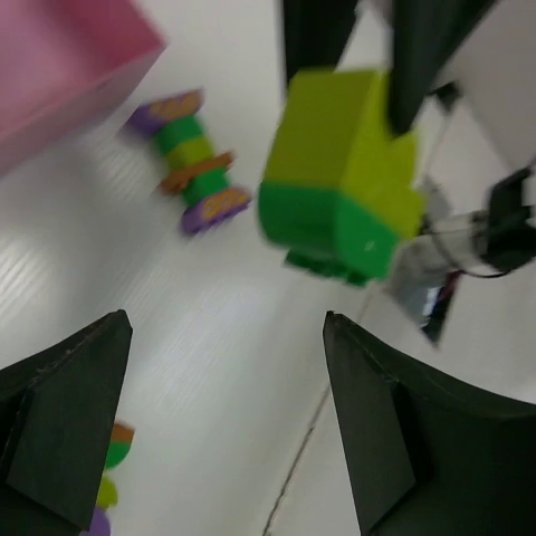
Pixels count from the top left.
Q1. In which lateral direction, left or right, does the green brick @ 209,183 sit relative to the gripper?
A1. Confirmed: left.

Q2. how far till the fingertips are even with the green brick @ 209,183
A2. The green brick @ 209,183 is 207 mm ahead.

